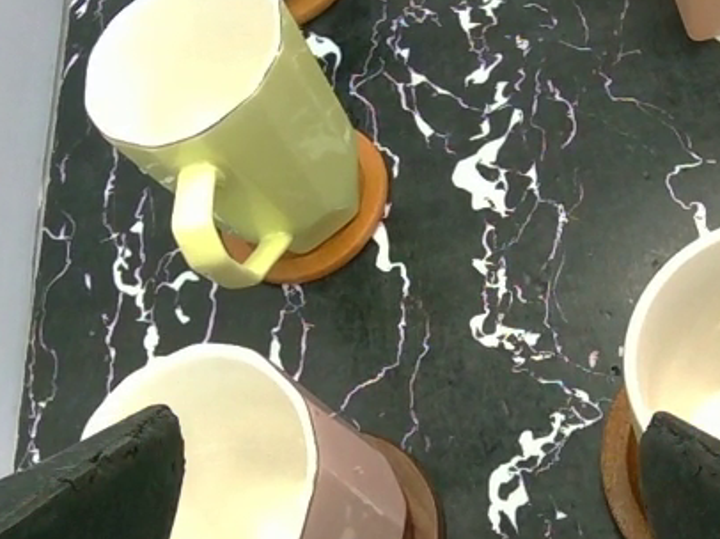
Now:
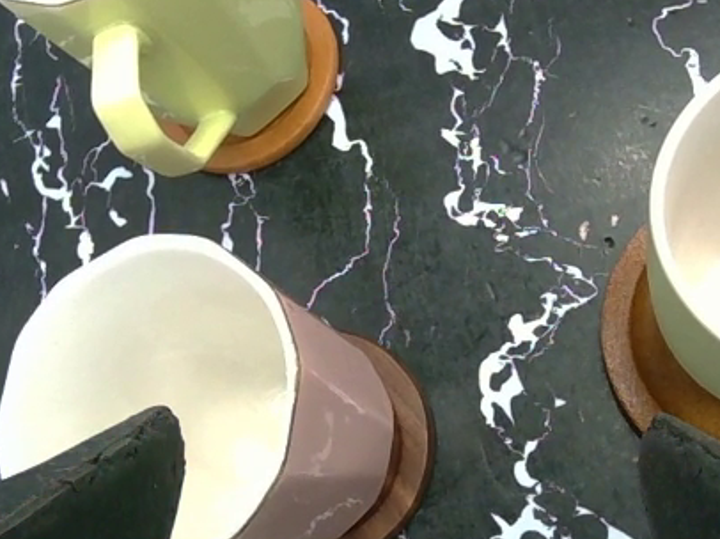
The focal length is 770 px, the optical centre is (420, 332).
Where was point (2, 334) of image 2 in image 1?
[70, 411]
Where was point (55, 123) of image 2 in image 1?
[138, 228]
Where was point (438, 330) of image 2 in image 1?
[456, 439]
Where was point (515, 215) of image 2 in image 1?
[532, 340]
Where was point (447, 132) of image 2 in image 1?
[478, 261]
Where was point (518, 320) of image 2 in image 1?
[528, 435]
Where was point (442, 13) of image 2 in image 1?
[481, 157]
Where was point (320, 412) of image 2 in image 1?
[338, 505]
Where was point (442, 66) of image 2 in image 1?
[477, 203]
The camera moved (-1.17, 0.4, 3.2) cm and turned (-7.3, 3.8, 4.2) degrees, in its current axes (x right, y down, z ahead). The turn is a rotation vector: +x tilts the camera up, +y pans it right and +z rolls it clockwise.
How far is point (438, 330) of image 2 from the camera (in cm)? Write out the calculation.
Match in image 1: (456, 439)
Lens distortion: small
With the camera's turn undone = (456, 439) rotated by (7.3, -3.8, -4.2) degrees = (409, 339)
Parallax in x = 409 - 438 = -29 px
Pixels from centre = 409 - 420 = -11 px
Depth = (focal length * move right - pixels from centre * move ahead) / parallax = (770 * (-1.17) - (-11) * 3.2) / (-29) = (-900.9 - (-35.2)) / (-29) = -865.7 / (-29) = 29.9 cm
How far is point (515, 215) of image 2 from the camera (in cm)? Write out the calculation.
Match in image 1: (532, 340)
Lens distortion: small
With the camera's turn undone = (532, 340) rotated by (7.3, -3.8, -4.2) degrees = (478, 235)
Parallax in x = 478 - 515 = -37 px
Pixels from centre = 478 - 420 = 58 px
Depth = (focal length * move right - pixels from centre * move ahead) / parallax = (770 * (-1.17) - 58 * 3.2) / (-37) = (-900.9 - 185.6) / (-37) = -1086.5 / (-37) = 29.4 cm
